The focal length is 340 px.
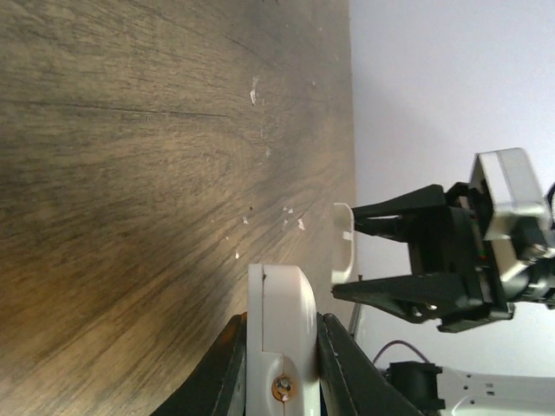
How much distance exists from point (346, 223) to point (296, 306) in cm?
16.7

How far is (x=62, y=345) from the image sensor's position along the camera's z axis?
0.098 m

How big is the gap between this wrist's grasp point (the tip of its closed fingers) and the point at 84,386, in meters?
0.066

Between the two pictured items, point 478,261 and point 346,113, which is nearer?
point 478,261

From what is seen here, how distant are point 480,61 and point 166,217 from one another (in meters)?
0.705

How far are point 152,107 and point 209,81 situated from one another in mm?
50

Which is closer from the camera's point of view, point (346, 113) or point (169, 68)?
point (169, 68)

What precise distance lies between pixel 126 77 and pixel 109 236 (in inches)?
2.26

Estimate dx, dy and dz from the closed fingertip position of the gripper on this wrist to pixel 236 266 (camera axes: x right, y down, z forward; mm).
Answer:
(-27, -1, 109)

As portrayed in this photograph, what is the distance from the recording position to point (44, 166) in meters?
0.094

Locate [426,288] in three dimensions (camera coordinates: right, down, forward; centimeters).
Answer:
(9.3, 4.9, 21.6)

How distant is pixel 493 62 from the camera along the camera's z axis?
0.625 meters

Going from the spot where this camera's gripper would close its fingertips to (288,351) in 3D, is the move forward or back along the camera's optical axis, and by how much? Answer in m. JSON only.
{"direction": "back", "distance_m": 0.024}

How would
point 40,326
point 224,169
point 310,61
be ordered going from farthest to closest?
point 310,61 → point 224,169 → point 40,326

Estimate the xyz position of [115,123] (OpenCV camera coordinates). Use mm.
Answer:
(-57, -30, 117)

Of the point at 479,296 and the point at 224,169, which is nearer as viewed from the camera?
the point at 224,169

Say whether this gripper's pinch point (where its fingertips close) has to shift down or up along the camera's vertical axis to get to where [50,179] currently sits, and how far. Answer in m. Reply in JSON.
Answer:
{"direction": "up", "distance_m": 0.044}

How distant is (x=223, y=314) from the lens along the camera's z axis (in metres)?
0.190

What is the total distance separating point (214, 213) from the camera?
18.0 centimetres

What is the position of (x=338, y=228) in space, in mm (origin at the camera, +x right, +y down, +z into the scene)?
(40, 12, 235)

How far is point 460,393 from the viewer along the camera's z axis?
469 mm

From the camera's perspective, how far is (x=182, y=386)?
0.195 feet

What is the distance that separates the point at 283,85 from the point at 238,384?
0.846 feet

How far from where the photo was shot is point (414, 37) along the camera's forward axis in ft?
2.141

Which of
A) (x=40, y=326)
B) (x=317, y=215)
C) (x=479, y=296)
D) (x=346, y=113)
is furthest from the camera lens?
(x=346, y=113)

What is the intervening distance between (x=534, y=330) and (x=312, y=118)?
2.357 ft

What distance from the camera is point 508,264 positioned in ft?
0.697
